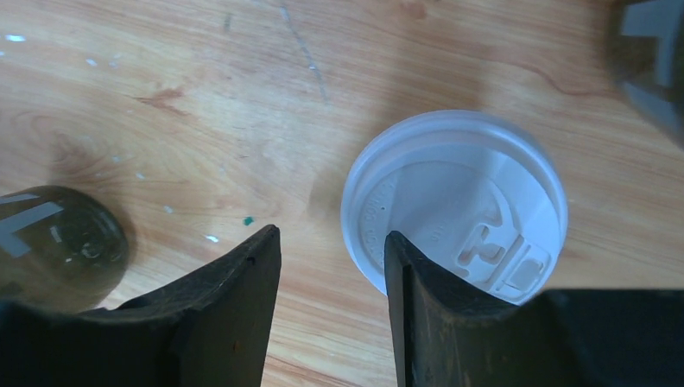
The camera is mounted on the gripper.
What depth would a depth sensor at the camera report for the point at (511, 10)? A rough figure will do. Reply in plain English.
The depth is 122 millimetres.

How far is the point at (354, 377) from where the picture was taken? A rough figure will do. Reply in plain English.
Its depth is about 210 millimetres.

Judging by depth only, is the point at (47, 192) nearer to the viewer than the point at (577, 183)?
No

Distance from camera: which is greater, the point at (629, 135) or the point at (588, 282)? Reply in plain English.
The point at (588, 282) is the farther one.

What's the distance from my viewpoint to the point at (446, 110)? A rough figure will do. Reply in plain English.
Roughly 136 millimetres from the viewpoint.

